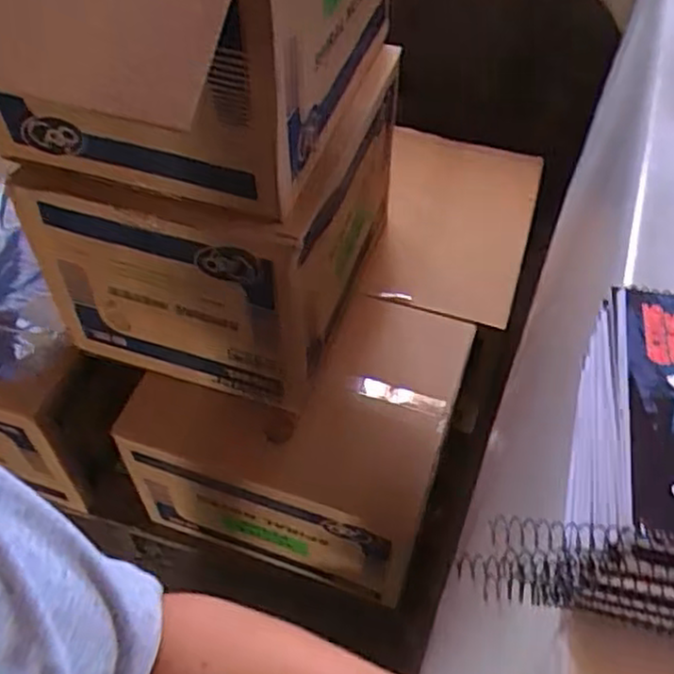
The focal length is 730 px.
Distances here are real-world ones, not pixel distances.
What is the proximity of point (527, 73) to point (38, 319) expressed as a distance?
109.4 centimetres

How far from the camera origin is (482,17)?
146.3 cm

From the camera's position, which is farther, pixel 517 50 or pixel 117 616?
pixel 517 50

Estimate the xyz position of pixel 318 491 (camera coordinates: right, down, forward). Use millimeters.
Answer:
(-23, 188, 889)

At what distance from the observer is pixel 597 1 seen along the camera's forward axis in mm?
1299

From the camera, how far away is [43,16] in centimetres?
53.7

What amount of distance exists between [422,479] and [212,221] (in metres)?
0.40

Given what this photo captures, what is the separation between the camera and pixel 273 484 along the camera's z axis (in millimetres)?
896

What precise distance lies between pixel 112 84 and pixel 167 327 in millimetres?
401

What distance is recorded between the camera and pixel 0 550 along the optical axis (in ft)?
0.90

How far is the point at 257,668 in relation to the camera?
0.31 metres

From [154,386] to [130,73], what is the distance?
515 millimetres

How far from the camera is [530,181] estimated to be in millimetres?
1202

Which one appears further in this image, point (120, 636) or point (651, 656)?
point (651, 656)

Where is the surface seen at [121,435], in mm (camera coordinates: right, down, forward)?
(-274, 124, 931)

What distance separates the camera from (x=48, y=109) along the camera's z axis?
0.71m

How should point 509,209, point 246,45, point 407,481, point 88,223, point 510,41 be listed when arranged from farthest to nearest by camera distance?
1. point 510,41
2. point 509,209
3. point 407,481
4. point 88,223
5. point 246,45

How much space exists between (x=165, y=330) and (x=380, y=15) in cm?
45.9

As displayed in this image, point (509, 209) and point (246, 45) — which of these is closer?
point (246, 45)

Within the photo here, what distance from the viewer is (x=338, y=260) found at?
879 mm

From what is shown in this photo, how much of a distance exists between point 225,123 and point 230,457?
0.42 m

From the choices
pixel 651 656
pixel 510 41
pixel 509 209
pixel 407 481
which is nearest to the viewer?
pixel 651 656

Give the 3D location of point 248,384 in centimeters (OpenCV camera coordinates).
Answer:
(-11.2, 5.9, 92.4)
